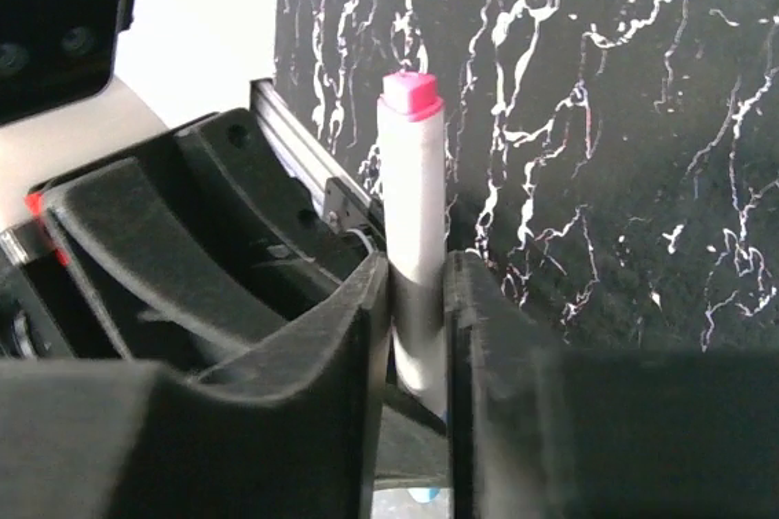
- breadth of the white pen at <409, 102> (inches): 0.5
